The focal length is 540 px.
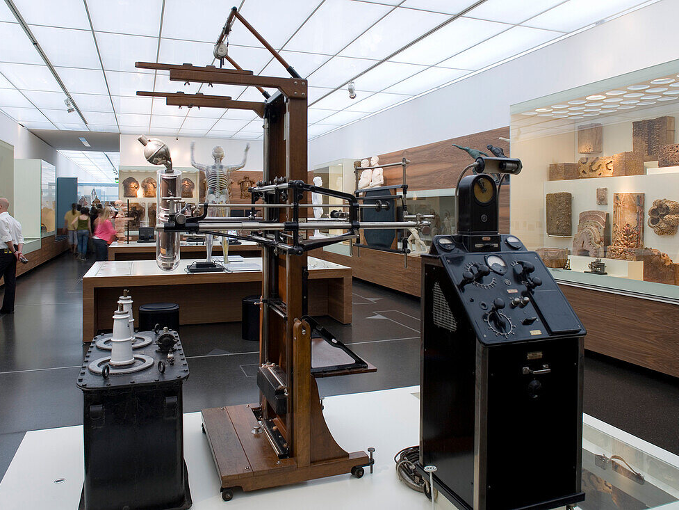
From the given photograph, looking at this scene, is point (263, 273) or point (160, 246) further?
point (263, 273)

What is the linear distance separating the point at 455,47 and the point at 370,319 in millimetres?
3363

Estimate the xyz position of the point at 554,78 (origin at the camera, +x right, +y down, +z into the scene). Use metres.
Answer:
(2.38, -1.96, 6.08)

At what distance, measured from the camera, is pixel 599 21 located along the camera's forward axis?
5.45 meters

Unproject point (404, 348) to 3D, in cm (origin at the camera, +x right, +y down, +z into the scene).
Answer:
(62, 90, 524)

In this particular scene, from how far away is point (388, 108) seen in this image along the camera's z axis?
9.69 m

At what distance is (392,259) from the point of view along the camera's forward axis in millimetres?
8537

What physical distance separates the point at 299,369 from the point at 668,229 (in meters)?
3.43

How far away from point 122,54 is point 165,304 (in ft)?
11.5

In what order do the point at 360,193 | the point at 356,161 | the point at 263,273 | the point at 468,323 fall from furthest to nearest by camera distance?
the point at 356,161, the point at 360,193, the point at 263,273, the point at 468,323

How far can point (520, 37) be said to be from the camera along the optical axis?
601 cm

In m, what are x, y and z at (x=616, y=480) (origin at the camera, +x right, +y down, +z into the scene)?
(1.10, 0.90, 2.18)

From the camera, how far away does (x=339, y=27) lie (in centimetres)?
587

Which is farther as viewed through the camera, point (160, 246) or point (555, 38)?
point (555, 38)

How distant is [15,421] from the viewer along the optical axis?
3.32 metres

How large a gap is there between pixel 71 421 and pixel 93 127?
11.2 metres

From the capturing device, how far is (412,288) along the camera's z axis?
7.93 m

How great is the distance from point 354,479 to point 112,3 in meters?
5.02

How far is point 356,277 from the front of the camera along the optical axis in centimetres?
1000

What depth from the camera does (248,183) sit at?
13.1 metres

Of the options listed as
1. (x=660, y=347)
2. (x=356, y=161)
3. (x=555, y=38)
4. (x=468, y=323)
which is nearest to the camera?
(x=468, y=323)

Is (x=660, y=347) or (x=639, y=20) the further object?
(x=639, y=20)

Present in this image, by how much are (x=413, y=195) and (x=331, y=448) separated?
619cm
